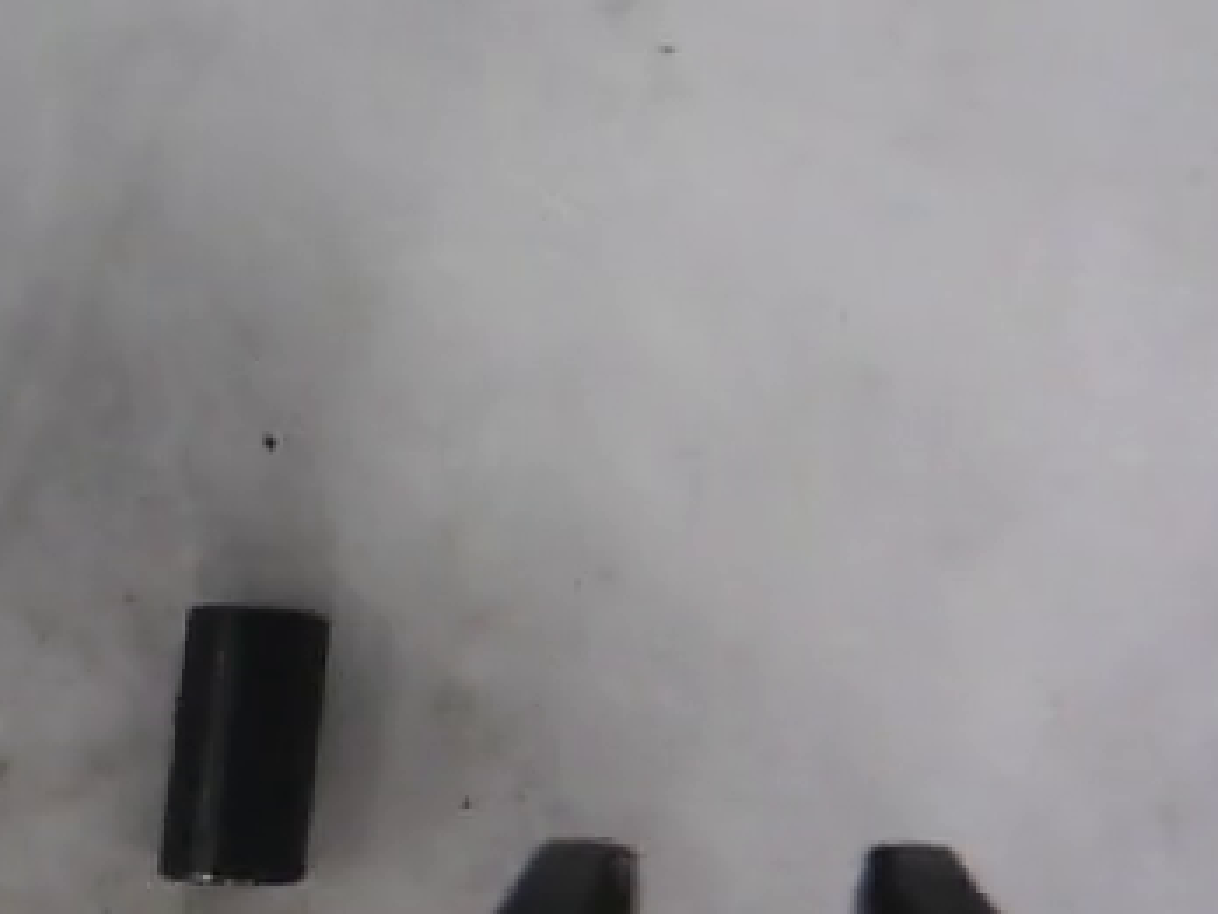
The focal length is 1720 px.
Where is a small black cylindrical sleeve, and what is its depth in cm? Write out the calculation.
Position in the image: (246, 737)
Edge pixels: (230, 884), (260, 606)
Size in the image = sqrt((260 - 230)**2 + (884 - 606)**2) = 280 px
Real size ~ 3.4 cm
Distance = focal length * real size / size in the image = 1720 * 3.4 / 280 = 20.9 cm
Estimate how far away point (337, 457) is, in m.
0.23
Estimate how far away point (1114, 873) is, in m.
0.25
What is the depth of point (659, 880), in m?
0.23
